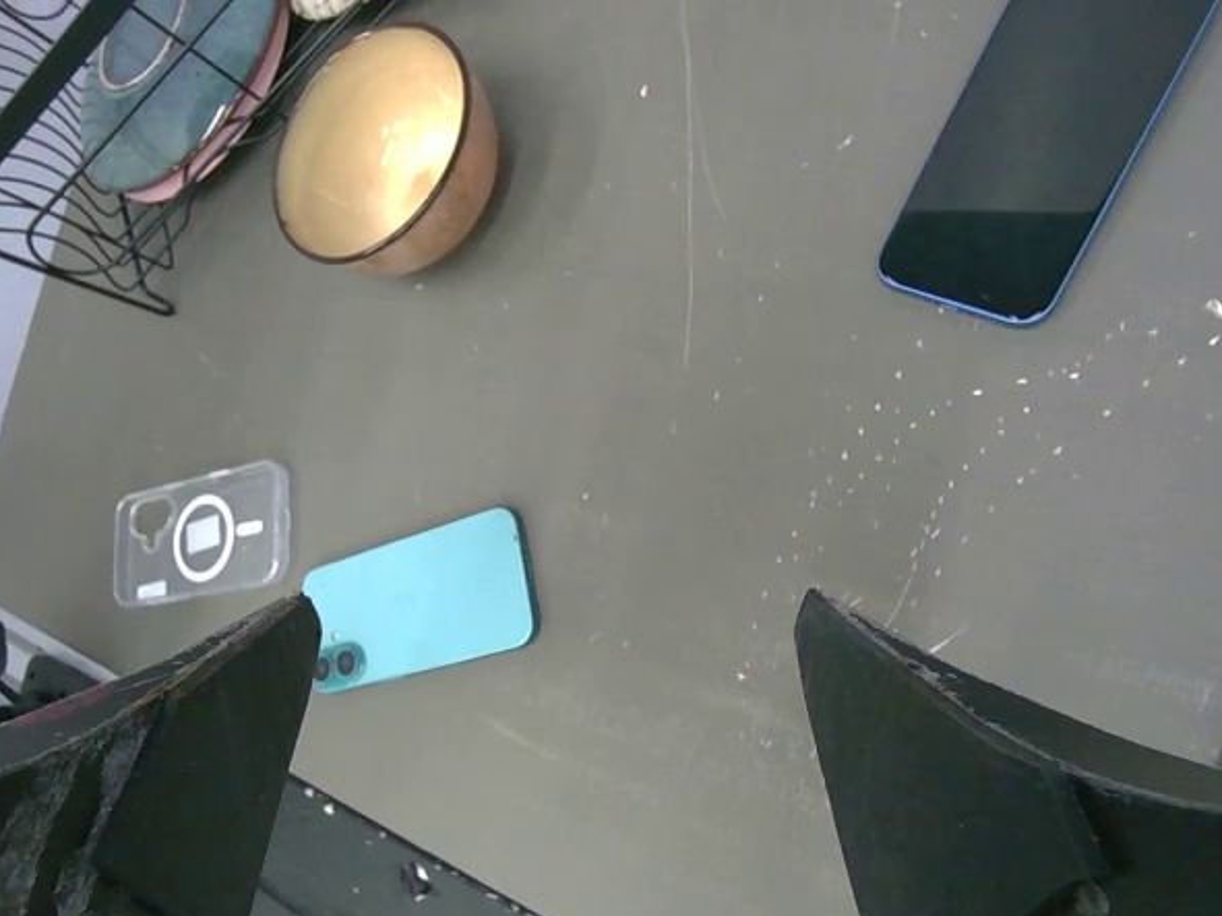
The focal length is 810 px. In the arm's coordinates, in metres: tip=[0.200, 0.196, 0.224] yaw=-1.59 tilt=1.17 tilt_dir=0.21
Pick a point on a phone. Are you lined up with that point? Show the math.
Phone: at (1070, 83)
Spot straight below the gripper: (810, 659)
Offset right in the image ≈ 0.118 m
Offset up in the image ≈ 0.217 m
Image right, in the arm's axes = (cos(yaw), sin(yaw)) = (cos(-1.59), sin(-1.59)) = (-0.019, -1.000)
Image up, in the arm's axes = (-sin(yaw), cos(yaw)) = (1.000, -0.019)
Move = offset right × image right + offset up × image up = 0.118 × (-0.019, -1.000) + 0.217 × (1.000, -0.019) = (0.215, -0.122) m
New position = tip + move = (0.200, 0.196) + (0.215, -0.122) = (0.415, 0.074) m
Distance to move = √(0.215² + (-0.122)²) = 0.247 m
Lined up (within 0.02 m)? 0.247 ≥ 0.02, so no
